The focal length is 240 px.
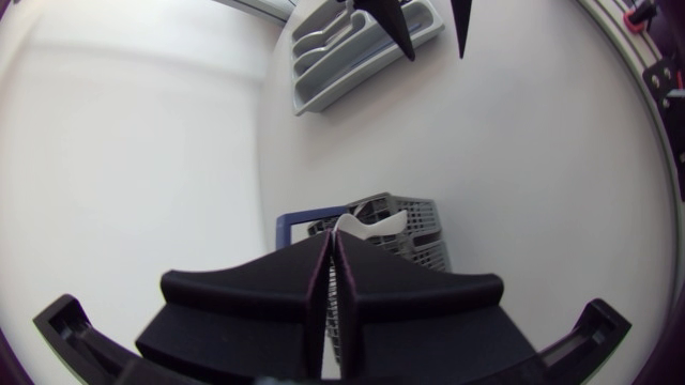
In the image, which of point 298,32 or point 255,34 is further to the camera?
point 255,34

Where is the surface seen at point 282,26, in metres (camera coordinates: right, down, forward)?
(-0.195, -0.572, 0.797)

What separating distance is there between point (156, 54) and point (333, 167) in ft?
2.466

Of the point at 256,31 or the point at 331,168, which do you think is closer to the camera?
the point at 331,168

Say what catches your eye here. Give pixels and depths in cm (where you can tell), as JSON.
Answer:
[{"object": "white utensil", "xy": [369, 230]}, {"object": "basket", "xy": [416, 229], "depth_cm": 27.1}]

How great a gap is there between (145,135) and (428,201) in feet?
2.358

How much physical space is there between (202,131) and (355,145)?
1.664 ft

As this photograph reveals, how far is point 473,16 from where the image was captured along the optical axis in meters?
0.283

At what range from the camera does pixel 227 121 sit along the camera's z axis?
749mm

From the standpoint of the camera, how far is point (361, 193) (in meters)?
0.432

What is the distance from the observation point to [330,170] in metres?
0.500

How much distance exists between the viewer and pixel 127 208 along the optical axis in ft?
1.474

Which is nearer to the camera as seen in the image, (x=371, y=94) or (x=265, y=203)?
(x=371, y=94)

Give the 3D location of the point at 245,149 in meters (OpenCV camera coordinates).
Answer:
(-0.286, -0.083, 0.762)

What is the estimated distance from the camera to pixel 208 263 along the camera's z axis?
55.6 cm

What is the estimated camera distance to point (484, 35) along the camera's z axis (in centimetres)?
27.3

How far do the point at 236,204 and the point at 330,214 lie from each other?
0.497 metres

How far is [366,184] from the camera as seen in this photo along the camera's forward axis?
0.424m
